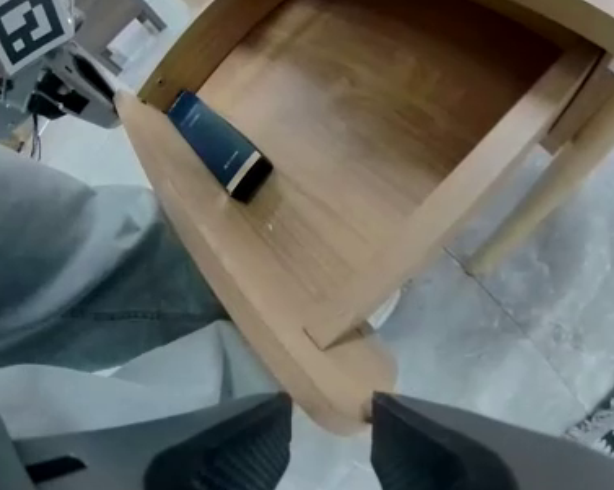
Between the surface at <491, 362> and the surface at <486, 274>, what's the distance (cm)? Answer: 17.1 cm
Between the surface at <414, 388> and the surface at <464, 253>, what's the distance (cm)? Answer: 28.2 cm
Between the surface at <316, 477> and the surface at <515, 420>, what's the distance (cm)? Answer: 43.9 cm
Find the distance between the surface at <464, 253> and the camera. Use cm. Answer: 42.5 cm
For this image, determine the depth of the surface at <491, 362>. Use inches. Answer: 14.1 in
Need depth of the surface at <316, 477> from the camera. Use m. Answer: 0.401 m
